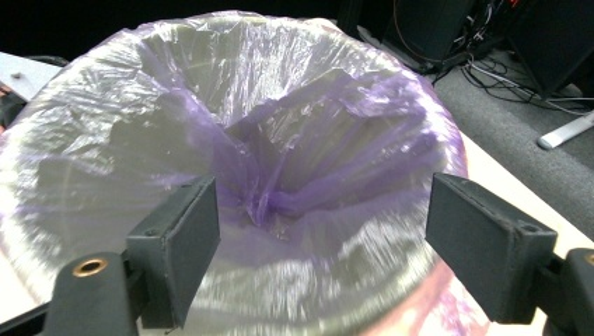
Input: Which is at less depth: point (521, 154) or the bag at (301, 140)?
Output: The bag at (301, 140), it seems.
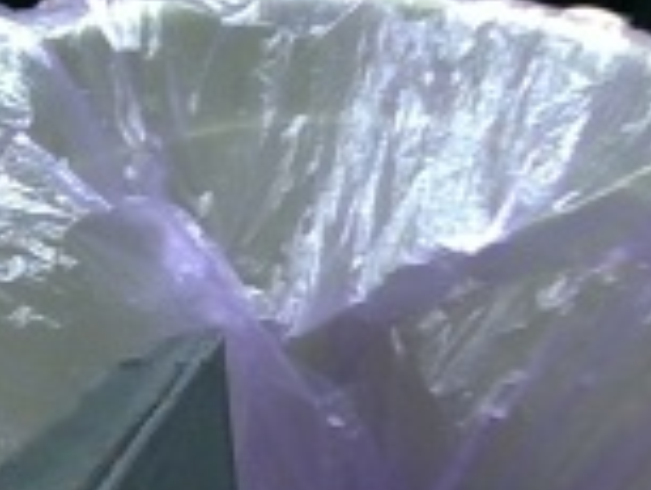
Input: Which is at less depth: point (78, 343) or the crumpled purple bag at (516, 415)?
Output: Point (78, 343), it seems.
